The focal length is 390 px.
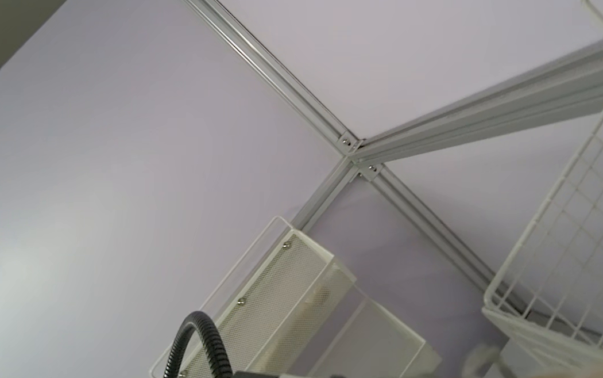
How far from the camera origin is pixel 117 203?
2.042 ft

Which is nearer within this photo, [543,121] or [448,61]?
[543,121]

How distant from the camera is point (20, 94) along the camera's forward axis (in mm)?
594

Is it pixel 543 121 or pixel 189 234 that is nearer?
pixel 543 121

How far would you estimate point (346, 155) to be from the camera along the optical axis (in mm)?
681

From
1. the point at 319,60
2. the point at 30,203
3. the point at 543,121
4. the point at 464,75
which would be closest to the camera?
the point at 543,121

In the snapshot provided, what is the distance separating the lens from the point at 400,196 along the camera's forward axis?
2.287 feet

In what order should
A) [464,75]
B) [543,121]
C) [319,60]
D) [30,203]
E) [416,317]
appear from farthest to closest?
[416,317]
[30,203]
[319,60]
[464,75]
[543,121]

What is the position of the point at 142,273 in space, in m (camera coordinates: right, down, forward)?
(-0.268, 0.131, 0.629)

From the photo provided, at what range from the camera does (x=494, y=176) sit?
0.464 m

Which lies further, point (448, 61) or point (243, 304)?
point (243, 304)

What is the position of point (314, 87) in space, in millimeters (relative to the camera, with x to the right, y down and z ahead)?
(18, -156, 631)

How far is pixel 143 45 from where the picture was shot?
632 millimetres

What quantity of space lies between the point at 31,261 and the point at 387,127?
0.591m

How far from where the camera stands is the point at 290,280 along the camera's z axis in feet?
2.105

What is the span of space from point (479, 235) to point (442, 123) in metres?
0.289

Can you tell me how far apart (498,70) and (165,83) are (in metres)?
0.508

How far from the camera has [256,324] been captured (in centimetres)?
63.1

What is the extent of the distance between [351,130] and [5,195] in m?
0.578

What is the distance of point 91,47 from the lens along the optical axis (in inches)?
24.22

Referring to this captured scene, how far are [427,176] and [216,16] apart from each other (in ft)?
1.379

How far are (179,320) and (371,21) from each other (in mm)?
519

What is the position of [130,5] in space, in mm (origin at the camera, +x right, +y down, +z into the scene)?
(-292, -291, 628)
